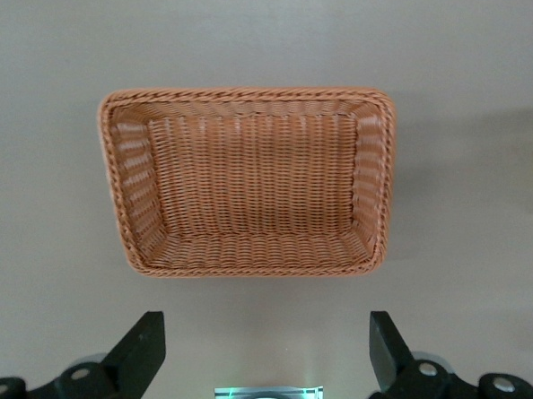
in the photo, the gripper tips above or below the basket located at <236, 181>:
below
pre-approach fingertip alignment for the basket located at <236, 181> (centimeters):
left by 6.3, up by 4.3
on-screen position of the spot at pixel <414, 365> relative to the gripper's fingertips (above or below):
below
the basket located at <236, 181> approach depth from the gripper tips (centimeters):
31.7
